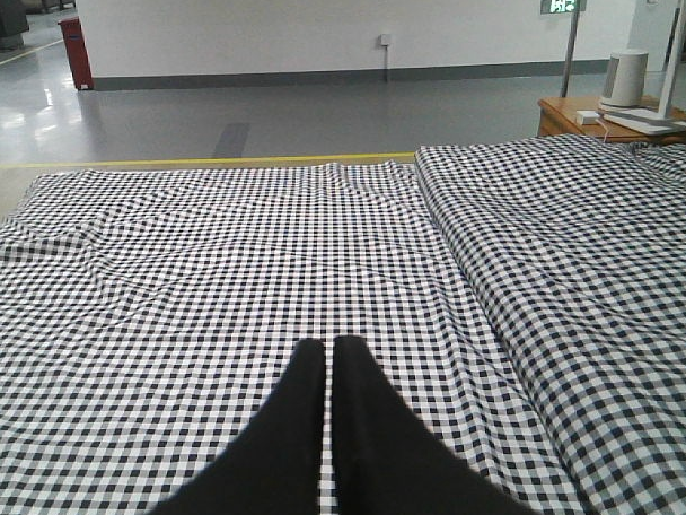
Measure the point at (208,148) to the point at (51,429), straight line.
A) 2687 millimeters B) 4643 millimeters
A
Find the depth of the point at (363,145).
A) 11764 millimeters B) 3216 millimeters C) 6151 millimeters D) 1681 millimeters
B
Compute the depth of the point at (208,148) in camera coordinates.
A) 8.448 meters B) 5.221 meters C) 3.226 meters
C
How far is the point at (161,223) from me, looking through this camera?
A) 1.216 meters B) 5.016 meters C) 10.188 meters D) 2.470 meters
A
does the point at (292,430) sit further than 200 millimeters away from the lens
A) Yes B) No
B
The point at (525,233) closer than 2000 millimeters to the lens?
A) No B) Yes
B
